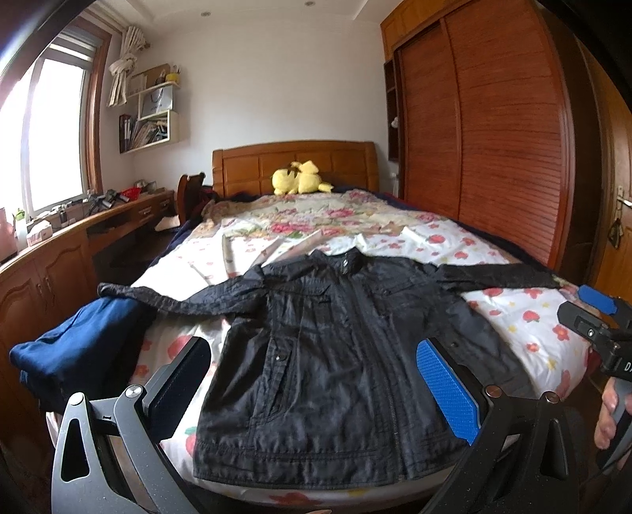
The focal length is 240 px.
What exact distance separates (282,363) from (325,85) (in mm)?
2132

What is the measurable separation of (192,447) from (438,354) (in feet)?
0.57

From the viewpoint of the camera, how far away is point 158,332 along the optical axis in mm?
232

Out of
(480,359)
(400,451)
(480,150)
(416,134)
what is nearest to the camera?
(400,451)

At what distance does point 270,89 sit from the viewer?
5.153 ft

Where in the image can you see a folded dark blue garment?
(79, 348)

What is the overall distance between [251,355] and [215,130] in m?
2.01

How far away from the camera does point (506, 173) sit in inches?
31.33

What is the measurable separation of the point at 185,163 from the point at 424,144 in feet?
6.11

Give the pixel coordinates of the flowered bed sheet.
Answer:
[525,320]

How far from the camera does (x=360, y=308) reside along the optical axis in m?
0.25

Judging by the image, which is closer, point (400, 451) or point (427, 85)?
point (400, 451)

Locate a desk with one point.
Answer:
(71,237)

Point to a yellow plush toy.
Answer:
(300, 178)

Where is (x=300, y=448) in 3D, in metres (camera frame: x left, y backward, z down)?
(0.010, -0.129, 0.120)

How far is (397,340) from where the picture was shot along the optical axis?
20.9 cm

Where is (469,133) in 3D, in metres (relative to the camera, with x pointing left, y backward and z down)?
(-0.823, -0.963, -0.710)

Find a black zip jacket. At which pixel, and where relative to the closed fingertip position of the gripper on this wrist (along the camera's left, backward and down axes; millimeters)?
(336, 356), offset (-18, -69, 42)

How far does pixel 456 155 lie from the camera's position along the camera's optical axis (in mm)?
1131

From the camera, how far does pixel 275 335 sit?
0.23 meters

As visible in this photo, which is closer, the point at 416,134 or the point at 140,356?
the point at 140,356

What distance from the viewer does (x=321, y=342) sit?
0.21 metres

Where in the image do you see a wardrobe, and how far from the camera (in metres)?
(494, 127), 0.771 metres
